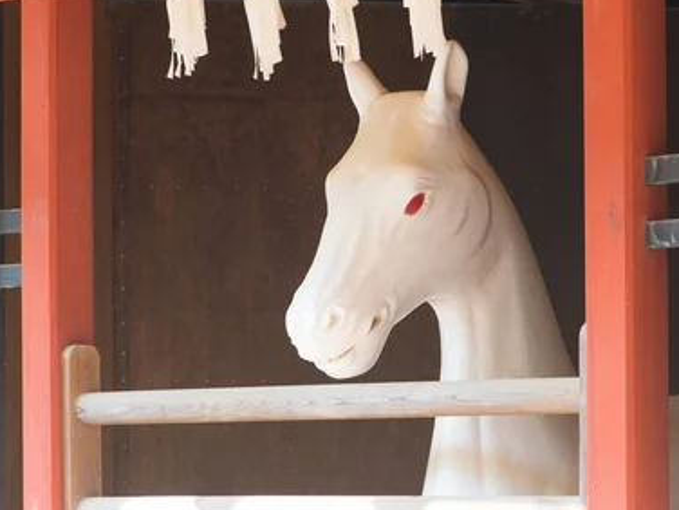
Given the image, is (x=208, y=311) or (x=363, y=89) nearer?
(x=363, y=89)

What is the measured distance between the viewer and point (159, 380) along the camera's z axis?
12.5 meters

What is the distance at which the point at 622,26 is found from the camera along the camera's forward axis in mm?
6599

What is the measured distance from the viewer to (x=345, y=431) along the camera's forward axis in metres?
13.0

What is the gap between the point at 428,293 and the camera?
8251 millimetres

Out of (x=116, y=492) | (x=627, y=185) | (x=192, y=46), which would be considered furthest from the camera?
(x=116, y=492)

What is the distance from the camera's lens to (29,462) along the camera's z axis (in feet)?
26.5

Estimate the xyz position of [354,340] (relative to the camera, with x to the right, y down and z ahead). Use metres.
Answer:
(0.04, 0.23, 7.76)

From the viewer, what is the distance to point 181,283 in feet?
41.5

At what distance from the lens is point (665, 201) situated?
22.1 ft

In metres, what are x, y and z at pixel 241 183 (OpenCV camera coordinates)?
(-0.43, -0.31, 12.78)

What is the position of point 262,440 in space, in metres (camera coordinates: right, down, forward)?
(-0.34, 0.82, 12.87)

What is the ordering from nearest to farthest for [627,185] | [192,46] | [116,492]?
[627,185]
[192,46]
[116,492]

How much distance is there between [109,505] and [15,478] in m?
4.66

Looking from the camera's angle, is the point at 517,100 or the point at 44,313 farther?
the point at 517,100

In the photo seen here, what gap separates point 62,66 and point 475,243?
1278mm

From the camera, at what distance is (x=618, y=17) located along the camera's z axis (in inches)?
260

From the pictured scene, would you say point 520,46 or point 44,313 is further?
point 520,46

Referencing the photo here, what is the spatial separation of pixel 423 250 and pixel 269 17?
84 centimetres

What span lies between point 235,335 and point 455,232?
458 cm

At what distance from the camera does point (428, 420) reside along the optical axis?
13.1 m

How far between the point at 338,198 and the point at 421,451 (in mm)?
5149

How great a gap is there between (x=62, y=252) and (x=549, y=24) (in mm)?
5486
